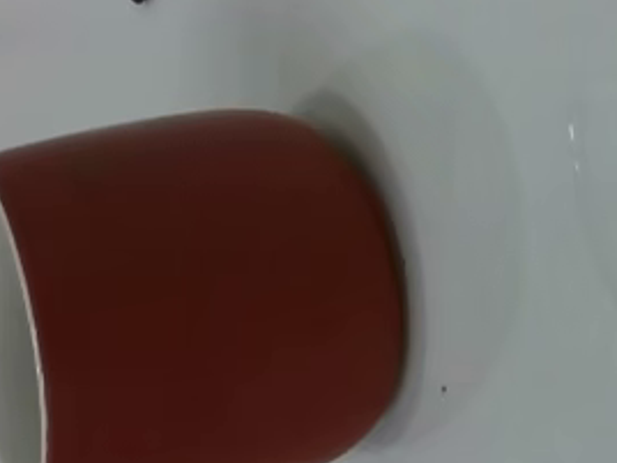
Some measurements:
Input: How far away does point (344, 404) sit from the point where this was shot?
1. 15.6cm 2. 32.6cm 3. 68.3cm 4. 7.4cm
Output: 2
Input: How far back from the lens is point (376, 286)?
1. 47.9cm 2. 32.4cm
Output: 2
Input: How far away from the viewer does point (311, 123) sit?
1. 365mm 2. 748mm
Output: 1
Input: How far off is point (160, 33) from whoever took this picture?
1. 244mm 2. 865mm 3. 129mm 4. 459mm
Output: 4
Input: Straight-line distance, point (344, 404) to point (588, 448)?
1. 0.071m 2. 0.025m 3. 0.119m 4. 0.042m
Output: 1
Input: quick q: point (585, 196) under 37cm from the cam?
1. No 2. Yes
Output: 2
